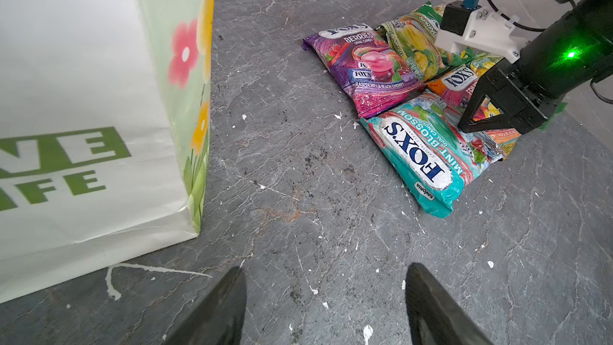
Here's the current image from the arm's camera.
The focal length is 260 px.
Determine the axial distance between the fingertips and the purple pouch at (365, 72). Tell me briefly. About 0.272m, forward only.
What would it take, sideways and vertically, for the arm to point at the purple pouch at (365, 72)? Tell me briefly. The offset is 0.054m right and 0.010m up.
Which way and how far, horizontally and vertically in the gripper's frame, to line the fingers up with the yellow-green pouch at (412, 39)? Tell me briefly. It's 0.140m right and 0.036m up.
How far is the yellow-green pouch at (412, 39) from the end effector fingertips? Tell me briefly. Something like 0.394m.
